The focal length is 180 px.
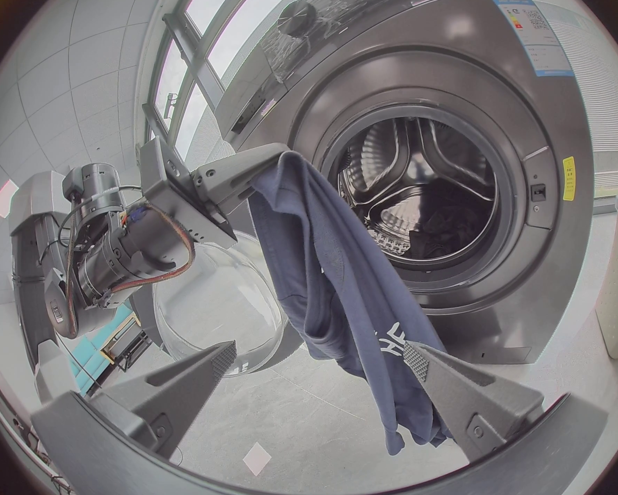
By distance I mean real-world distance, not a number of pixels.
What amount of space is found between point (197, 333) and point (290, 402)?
1.429 feet

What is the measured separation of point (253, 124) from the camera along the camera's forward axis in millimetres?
301

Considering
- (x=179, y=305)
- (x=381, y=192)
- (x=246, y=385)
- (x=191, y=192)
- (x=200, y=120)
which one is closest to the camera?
(x=191, y=192)

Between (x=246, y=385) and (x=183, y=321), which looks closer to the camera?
(x=183, y=321)

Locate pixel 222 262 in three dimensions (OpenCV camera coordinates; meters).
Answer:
(-0.156, 0.027, 0.309)

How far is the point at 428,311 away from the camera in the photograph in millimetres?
327

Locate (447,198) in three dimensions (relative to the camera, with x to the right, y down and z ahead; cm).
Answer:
(37.1, -13.5, 40.4)

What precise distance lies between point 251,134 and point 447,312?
1.753 ft

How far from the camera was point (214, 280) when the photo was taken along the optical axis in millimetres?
319

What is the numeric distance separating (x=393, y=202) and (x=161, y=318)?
70.3 centimetres

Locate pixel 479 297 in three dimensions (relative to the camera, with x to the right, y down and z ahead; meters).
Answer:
(0.305, 0.089, 0.239)

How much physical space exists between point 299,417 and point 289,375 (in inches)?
7.29

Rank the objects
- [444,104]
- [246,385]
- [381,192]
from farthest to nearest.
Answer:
[246,385], [381,192], [444,104]

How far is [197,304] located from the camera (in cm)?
32.7

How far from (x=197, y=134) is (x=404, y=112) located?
209.1cm

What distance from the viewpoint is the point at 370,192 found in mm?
575

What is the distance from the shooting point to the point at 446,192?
0.41 m

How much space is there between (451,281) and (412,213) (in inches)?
11.95

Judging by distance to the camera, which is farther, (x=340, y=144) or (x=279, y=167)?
(x=340, y=144)

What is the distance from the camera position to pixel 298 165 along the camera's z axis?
12.7 cm

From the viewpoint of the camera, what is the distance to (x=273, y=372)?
2.192ft

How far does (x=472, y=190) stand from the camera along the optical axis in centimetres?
36.1

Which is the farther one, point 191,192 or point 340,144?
point 340,144
